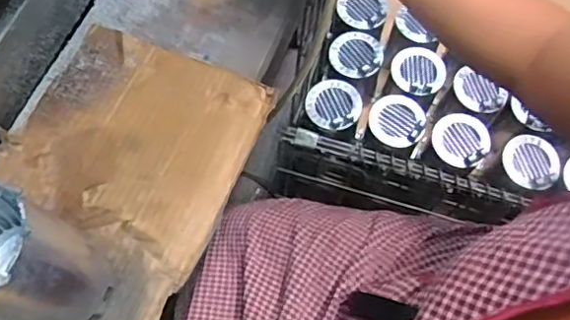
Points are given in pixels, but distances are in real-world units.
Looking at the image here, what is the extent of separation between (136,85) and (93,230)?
149 mm

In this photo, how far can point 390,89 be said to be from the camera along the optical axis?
2.881ft

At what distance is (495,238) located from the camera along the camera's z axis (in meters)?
0.344

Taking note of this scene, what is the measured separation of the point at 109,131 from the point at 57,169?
58 millimetres

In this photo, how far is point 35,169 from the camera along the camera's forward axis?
521mm

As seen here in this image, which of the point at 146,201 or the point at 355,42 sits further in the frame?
the point at 355,42

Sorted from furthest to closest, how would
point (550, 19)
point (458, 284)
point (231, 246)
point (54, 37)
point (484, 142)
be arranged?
point (484, 142) > point (231, 246) > point (54, 37) > point (550, 19) > point (458, 284)

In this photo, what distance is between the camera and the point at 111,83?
554 millimetres

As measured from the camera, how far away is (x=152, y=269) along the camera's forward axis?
1.571 feet

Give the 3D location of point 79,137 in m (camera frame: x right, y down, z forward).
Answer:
(-0.193, -0.021, 0.528)

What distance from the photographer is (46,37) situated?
58.1 cm

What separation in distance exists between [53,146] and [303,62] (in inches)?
13.22

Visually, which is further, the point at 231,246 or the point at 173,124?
the point at 231,246

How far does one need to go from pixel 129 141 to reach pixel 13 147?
11.0 cm

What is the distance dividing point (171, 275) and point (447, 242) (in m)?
0.287

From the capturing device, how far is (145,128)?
0.532 metres

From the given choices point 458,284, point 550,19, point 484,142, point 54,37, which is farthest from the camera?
point 484,142

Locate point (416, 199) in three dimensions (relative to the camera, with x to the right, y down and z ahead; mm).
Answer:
(221, 66, 930)

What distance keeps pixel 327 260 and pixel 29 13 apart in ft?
1.303

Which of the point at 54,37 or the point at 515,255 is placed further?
the point at 54,37

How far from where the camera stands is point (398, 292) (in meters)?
0.540

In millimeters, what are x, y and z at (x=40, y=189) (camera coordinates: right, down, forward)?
(-223, 27, 515)

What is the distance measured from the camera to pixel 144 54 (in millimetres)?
564
